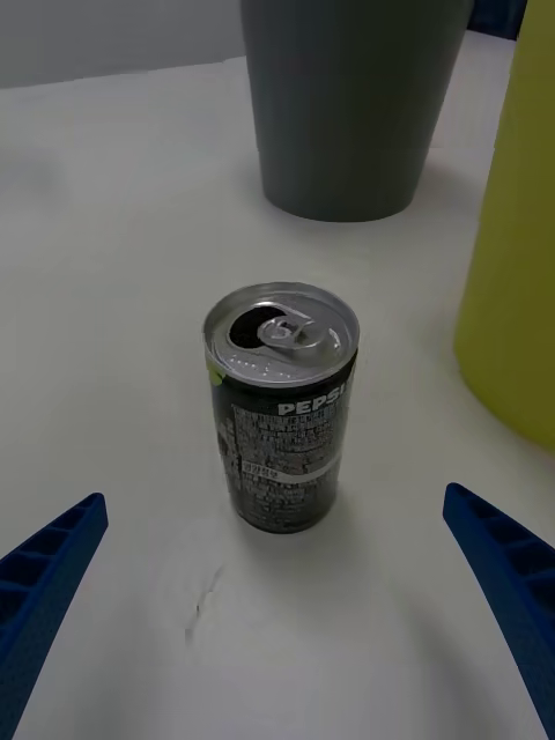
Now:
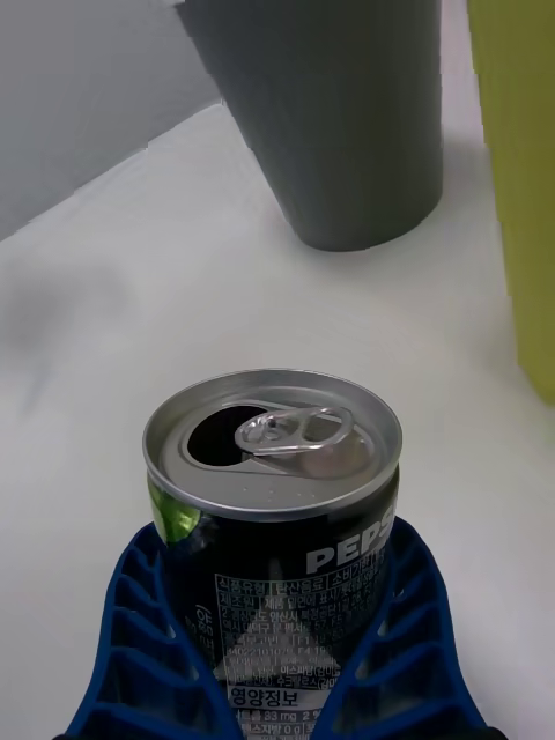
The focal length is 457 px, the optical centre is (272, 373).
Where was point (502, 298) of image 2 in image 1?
[451, 295]
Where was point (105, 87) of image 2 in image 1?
out of view
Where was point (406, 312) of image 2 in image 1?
[358, 284]
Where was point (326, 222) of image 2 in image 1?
[302, 182]
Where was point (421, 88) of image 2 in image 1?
[432, 79]
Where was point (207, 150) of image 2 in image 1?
[193, 102]
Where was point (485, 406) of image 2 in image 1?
[417, 379]
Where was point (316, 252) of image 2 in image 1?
[281, 213]
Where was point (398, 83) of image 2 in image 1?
[415, 61]
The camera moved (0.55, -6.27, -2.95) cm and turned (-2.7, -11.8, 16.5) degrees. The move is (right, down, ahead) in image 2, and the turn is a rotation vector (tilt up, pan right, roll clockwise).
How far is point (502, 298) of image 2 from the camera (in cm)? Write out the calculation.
In image 1: (451, 295)
Lens distortion: small
Corrected for the turn = (451, 295) rotated by (2.7, 11.8, -16.5) degrees = (535, 195)
Shift in y = 195 - 298 = -103 px
Pixels from centre = 195 - 373 = -178 px
Depth = (focal length * move down - pixels from centre * move ahead) / shift = (457 * (-6.27) - (-178) * (-2.95)) / (-103) = (-2865.39 - 525.1) / (-103) = -3390.49 / (-103) = 32.9 cm
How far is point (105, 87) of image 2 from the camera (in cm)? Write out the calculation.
In image 1: out of view, so can't triangulate
Estimated depth: about 80.8 cm
